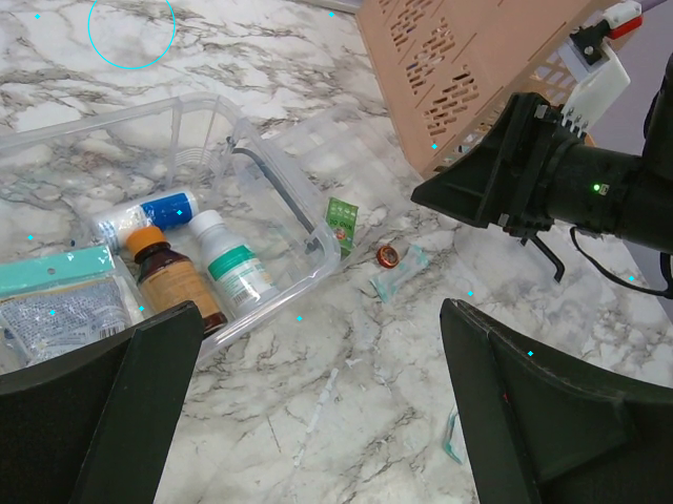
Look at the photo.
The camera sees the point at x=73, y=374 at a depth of 8 centimetres.
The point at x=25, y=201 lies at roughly 33 centimetres from the camera.
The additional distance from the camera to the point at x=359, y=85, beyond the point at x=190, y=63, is 12 centimetres.
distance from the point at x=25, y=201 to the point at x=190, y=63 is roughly 24 centimetres
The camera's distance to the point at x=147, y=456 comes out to 11 centimetres.
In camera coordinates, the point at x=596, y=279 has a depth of 64 centimetres.
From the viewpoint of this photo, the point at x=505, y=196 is 31 centimetres away.
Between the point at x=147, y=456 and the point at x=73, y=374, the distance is 4 centimetres.
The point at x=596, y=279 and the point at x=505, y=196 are 44 centimetres apart.
